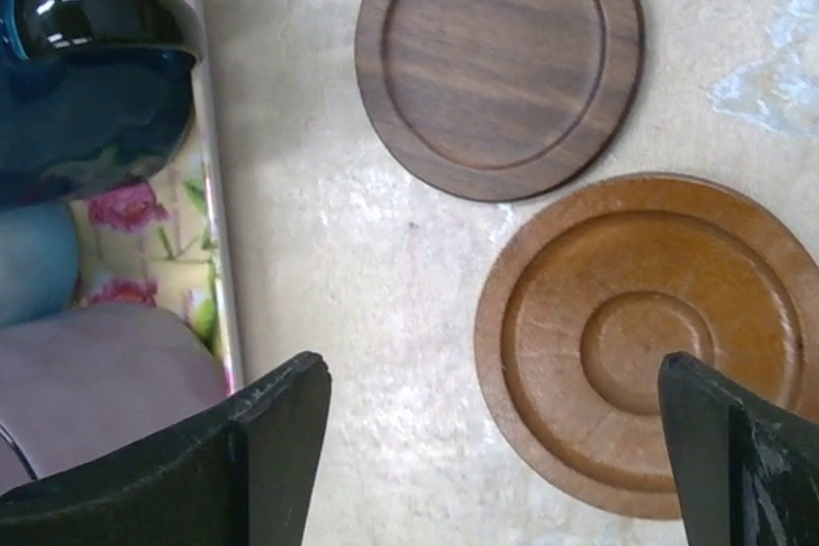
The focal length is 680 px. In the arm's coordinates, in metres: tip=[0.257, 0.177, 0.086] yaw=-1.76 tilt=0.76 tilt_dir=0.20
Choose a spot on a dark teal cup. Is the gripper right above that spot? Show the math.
Dark teal cup: at (11, 49)
Where the gripper would land: (569, 303)
Error right in the picture ≈ -0.117 m
Error up in the picture ≈ 0.071 m
Picture right, in the arm's axes = (cos(yaw), sin(yaw)) = (cos(-1.76), sin(-1.76)) = (-0.188, -0.982)
Picture up, in the arm's axes = (-sin(yaw), cos(yaw)) = (0.982, -0.188)
Move = error right × picture right + error up × picture up = -0.117 × (-0.188, -0.982) + 0.071 × (0.982, -0.188) = (0.092, 0.102) m
New position = tip + move = (0.257, 0.177) + (0.092, 0.102) = (0.349, 0.279) m
Length of the move = √(0.092² + 0.102²) = 0.137 m
Lined up (within 0.02 m)? 0.137 ≥ 0.02, so no
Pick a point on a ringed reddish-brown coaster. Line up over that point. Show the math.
Ringed reddish-brown coaster: at (655, 268)
Where the gripper would land: (569, 303)
Error right in the picture ≈ 0.025 m
Error up in the picture ≈ 0.013 m
Picture right, in the arm's axes = (cos(yaw), sin(yaw)) = (cos(-1.76), sin(-1.76)) = (-0.188, -0.982)
Picture up, in the arm's axes = (-sin(yaw), cos(yaw)) = (0.982, -0.188)
Move = error right × picture right + error up × picture up = 0.025 × (-0.188, -0.982) + 0.013 × (0.982, -0.188) = (0.008, -0.027) m
New position = tip + move = (0.257, 0.177) + (0.008, -0.027) = (0.265, 0.150) m
Length of the move = √(0.008² + (-0.027)²) = 0.028 m
Lined up already (within 0.02 m)? 0.028 ≥ 0.02, so no
